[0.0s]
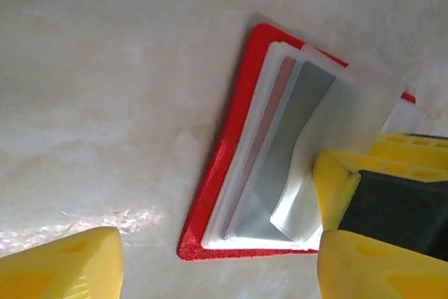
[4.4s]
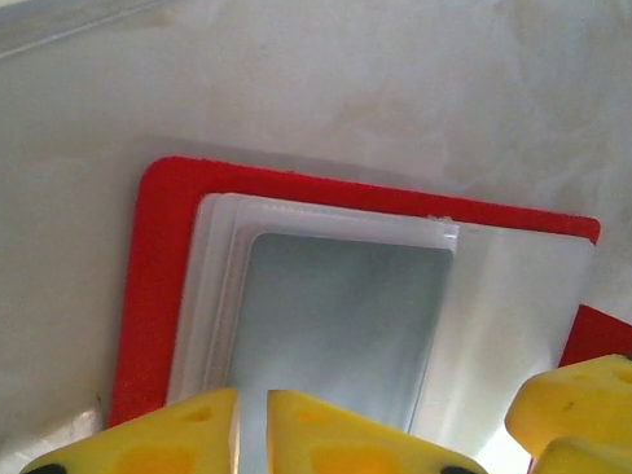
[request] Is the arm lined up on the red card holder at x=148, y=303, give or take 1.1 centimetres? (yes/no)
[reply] No.
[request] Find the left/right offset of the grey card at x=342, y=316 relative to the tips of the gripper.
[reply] Right by 2.0 centimetres.
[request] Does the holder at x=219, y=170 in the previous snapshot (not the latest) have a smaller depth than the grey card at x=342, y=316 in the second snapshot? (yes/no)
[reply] No.
